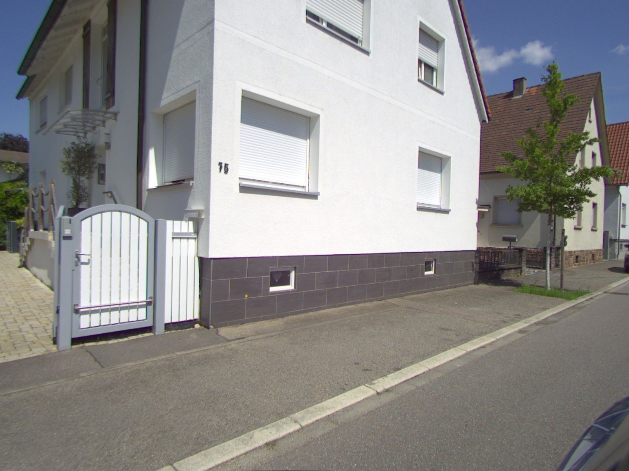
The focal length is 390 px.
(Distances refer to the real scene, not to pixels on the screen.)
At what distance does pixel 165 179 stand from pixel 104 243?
252 centimetres

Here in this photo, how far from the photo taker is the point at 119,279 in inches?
187

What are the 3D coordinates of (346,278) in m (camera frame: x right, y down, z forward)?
(0.60, 0.78, 7.40)

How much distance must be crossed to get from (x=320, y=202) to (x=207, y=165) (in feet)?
7.28

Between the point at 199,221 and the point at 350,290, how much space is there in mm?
3294

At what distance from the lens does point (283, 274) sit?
22.8ft

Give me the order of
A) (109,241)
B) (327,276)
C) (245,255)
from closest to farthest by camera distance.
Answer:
(109,241)
(245,255)
(327,276)

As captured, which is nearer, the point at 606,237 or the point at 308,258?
the point at 308,258

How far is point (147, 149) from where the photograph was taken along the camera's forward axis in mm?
6798

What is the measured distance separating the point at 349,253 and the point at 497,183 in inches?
626

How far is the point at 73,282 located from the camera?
4.31 meters

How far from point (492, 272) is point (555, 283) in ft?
5.96

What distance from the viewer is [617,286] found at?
13.0 metres

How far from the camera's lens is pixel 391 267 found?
8.43 meters

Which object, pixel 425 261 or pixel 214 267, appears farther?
pixel 425 261

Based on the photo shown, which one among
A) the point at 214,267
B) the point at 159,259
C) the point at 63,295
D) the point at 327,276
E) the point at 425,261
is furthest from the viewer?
the point at 425,261

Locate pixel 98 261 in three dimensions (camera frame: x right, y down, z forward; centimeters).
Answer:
(-261, 30, 457)

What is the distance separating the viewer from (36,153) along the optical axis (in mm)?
14558

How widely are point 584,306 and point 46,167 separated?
16436 mm

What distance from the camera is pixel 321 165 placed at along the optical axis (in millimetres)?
6823

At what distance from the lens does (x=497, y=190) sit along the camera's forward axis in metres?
20.5

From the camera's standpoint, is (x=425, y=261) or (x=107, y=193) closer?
(x=107, y=193)

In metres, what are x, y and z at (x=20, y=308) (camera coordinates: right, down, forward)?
(-4.62, 1.10, 5.87)
